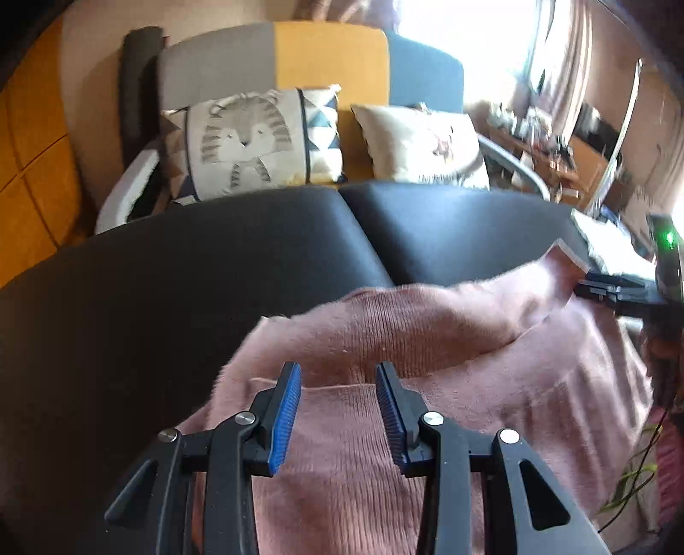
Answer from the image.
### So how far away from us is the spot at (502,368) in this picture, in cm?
15.5 centimeters

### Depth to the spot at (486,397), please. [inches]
5.5 inches

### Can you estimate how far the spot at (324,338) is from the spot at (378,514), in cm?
11.9 centimeters

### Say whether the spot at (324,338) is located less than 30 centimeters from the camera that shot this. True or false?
true

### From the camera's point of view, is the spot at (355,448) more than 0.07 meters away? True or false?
true

